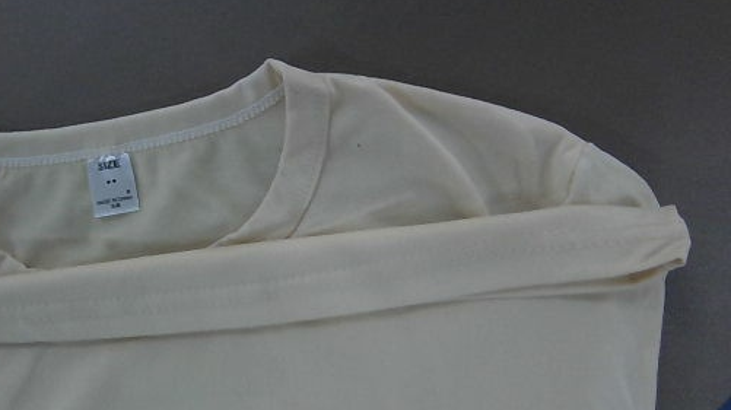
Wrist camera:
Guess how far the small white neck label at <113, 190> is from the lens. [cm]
Close to 30.1 cm.
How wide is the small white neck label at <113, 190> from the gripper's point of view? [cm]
I'd estimate 1.9 cm.
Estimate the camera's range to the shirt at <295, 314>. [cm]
Roughly 29.2 cm from the viewpoint.
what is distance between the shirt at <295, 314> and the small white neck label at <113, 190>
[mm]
The distance is about 98 mm.
